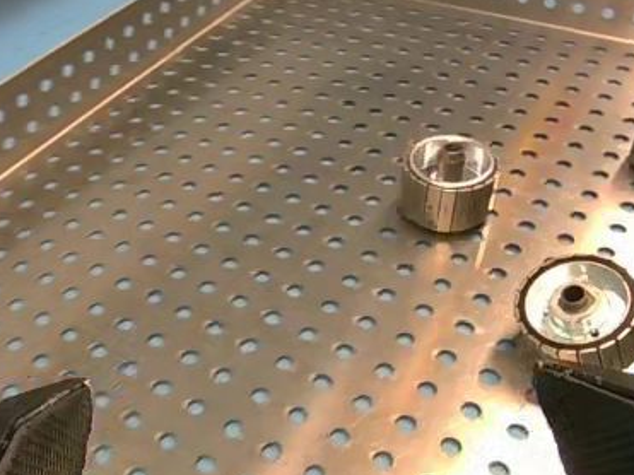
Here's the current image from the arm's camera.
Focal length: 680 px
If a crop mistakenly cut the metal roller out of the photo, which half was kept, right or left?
Left.
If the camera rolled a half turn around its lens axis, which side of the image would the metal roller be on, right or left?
Left.
